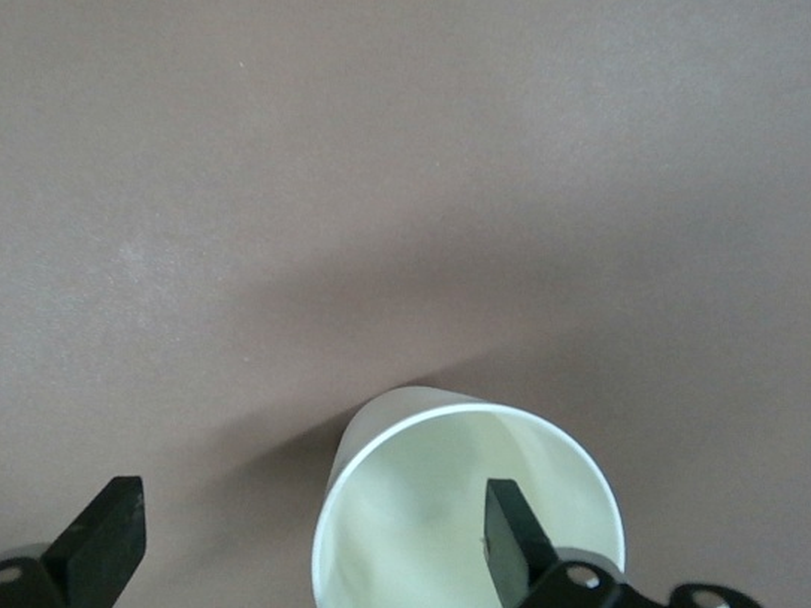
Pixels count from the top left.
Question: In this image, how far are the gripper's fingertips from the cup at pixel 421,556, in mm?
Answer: It's 66 mm.

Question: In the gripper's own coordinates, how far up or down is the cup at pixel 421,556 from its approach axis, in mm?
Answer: Shift 37 mm down.

